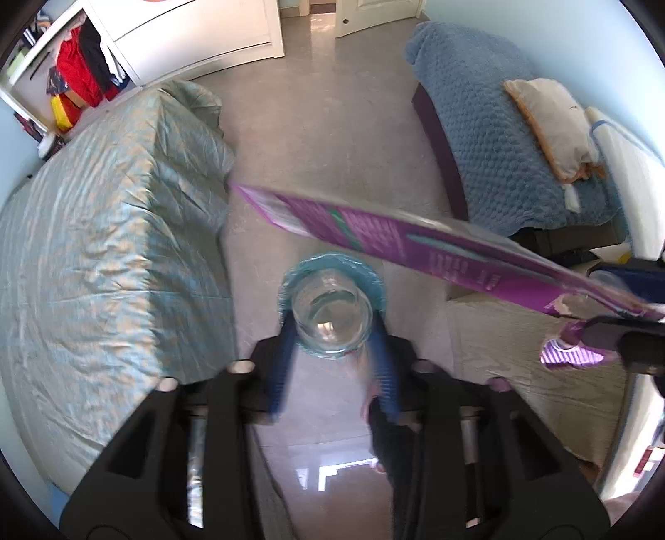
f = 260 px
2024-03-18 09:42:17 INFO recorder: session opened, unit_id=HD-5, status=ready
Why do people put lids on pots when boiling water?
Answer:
A lid traps heat, so the water boils faster.
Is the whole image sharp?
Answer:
No, the purple item and the gripper close to the camera look blurry.
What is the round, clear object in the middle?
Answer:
A clear glass or cup
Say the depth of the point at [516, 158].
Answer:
About 42.7 centimetres
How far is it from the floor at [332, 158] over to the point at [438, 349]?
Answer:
About 73.1 centimetres
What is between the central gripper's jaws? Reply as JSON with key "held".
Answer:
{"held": "clear round container with a blue rim or dish"}
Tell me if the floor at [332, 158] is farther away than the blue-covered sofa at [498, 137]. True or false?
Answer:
True
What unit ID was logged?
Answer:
HD-5
